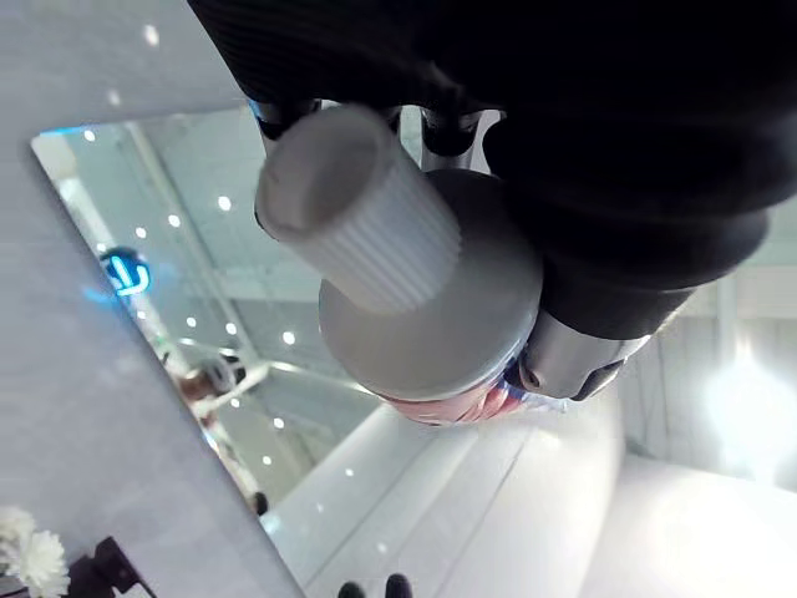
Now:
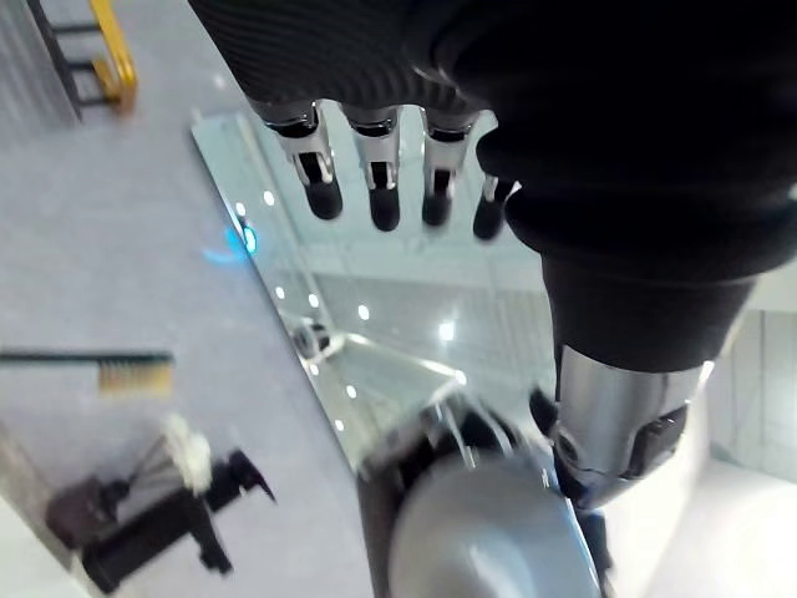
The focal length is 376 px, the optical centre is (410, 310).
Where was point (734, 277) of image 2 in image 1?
on the gripper
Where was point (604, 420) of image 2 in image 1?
on the gripper
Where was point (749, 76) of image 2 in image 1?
on the gripper
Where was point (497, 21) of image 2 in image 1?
on the gripper
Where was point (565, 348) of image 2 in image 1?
on the gripper
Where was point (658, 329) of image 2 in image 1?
on the gripper
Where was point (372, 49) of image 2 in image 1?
on the gripper
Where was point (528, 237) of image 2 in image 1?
on the gripper
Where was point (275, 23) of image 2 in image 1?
on the gripper
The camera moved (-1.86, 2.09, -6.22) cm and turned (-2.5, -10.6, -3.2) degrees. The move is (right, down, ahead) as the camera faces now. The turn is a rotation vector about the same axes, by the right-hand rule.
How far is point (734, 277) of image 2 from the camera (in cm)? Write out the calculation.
Match in image 1: it moves with the camera, so can't triangulate
Depth by eye ≈ 5.9 cm
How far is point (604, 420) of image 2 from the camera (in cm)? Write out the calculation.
Match in image 1: it moves with the camera, so can't triangulate
Depth by eye ≈ 9.3 cm
